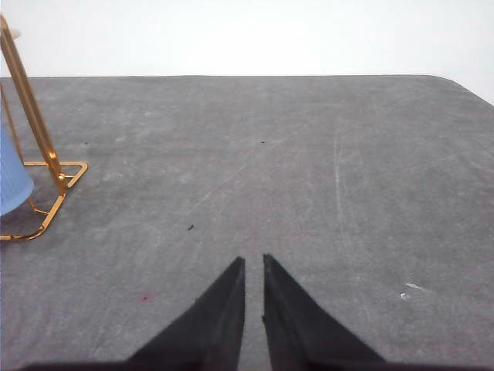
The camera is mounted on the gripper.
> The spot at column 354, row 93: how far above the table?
0.000 meters
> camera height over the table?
0.204 meters
